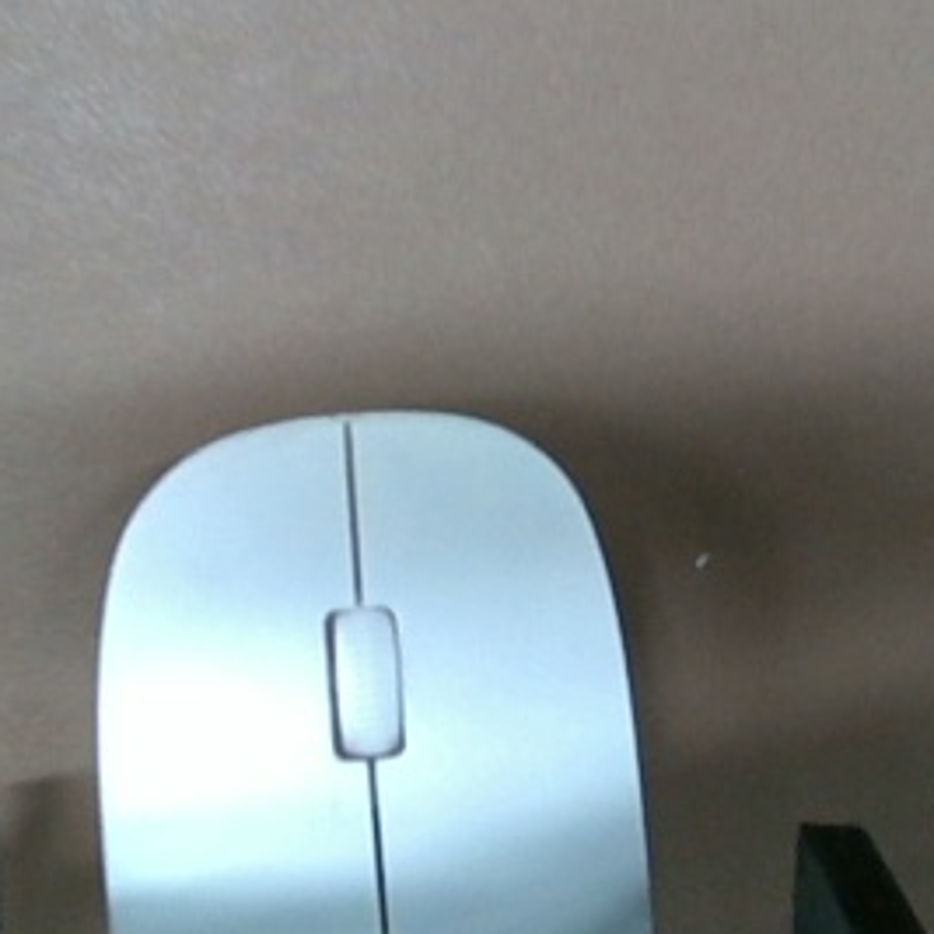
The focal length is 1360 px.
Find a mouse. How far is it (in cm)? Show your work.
Location: (376, 862)
Opposite edges: (98, 808), (640, 784)
Size in pixels = √((640 - 98)² + (808 - 784)²) = 543 px
Actual size ≈ 5.8 cm
Depth = focal length · actual size / size in pixels = 1360 · 5.8 / 543 = 14.5 cm
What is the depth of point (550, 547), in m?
0.153
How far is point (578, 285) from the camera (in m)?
0.166
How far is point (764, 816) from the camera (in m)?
0.173
